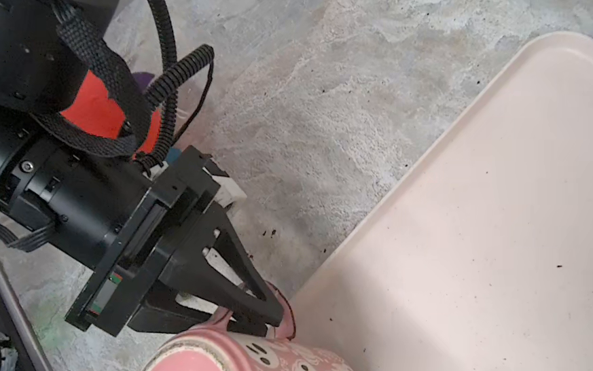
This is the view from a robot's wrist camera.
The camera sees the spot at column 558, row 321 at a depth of 26.7 cm.
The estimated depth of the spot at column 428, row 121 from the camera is 37.3 cm.
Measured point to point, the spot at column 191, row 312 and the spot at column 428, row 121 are 23.1 cm apart.
